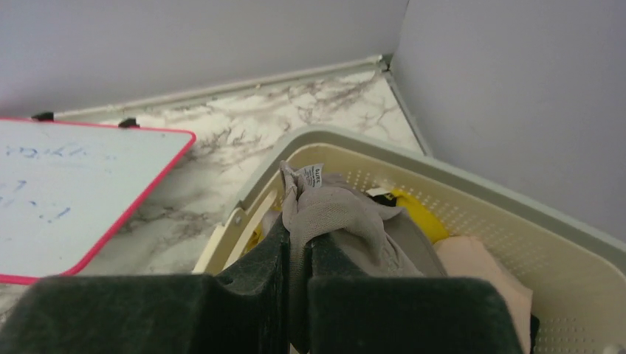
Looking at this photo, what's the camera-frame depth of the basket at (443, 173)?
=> 316mm
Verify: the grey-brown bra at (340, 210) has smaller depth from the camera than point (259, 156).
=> yes
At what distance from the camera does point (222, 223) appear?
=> 281mm
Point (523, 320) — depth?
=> 340mm
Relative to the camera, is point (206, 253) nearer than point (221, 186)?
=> yes
